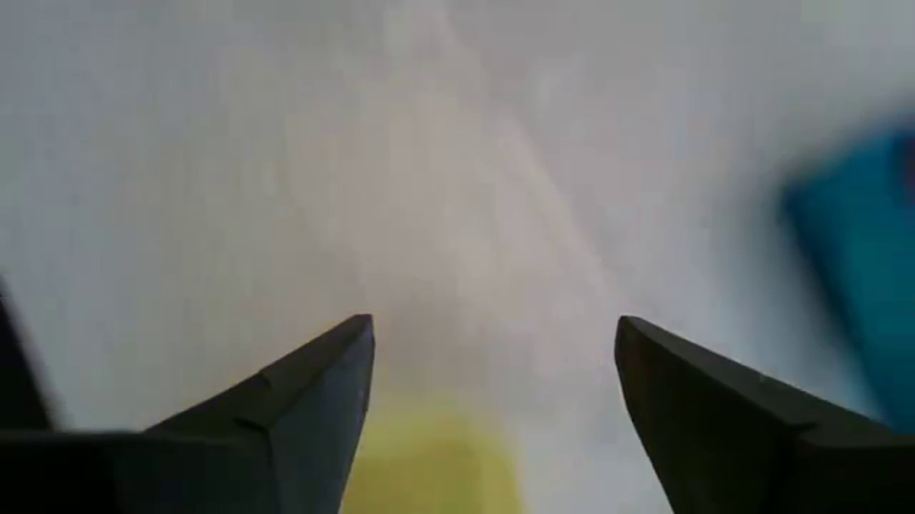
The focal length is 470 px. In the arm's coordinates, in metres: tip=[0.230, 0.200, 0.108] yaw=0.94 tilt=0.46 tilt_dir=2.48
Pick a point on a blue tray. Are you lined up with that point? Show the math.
Blue tray: at (858, 271)
Going straight down, the gripper lands at: (475, 317)
Offset right in the picture ≈ 0.179 m
Offset up in the picture ≈ 0.022 m
Picture right, in the arm's axes = (cos(yaw), sin(yaw)) = (cos(0.94), sin(0.94)) = (0.590, 0.808)
Picture up, in the arm's axes = (-sin(yaw), cos(yaw)) = (-0.808, 0.590)
Move = offset right · picture right + offset up · picture up = 0.179 · (0.590, 0.808) + 0.022 · (-0.808, 0.590) = (0.088, 0.158) m
New position = tip + move = (0.230, 0.200) + (0.088, 0.158) = (0.318, 0.358) m
Length of the move = √(0.088² + 0.158²) = 0.181 m
Lined up (within 0.02 m)? 0.181 ≥ 0.02, so no
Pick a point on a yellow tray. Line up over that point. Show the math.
Yellow tray: at (431, 464)
Going straight down, the gripper lands at: (475, 317)
Offset right in the picture ≈ -0.021 m
Offset up in the picture ≈ -0.068 m
Picture right, in the arm's axes = (cos(yaw), sin(yaw)) = (cos(0.94), sin(0.94)) = (0.590, 0.808)
Picture up, in the arm's axes = (-sin(yaw), cos(yaw)) = (-0.808, 0.590)
Move = offset right · picture right + offset up · picture up = -0.021 · (0.590, 0.808) + (-0.068) · (-0.808, 0.590) = (0.043, -0.057) m
New position = tip + move = (0.230, 0.200) + (0.043, -0.057) = (0.273, 0.143) m
Length of the move = √(0.043² + (-0.057)²) = 0.071 m
Lined up before the move (within 0.02 m)? 0.071 ≥ 0.02, so no
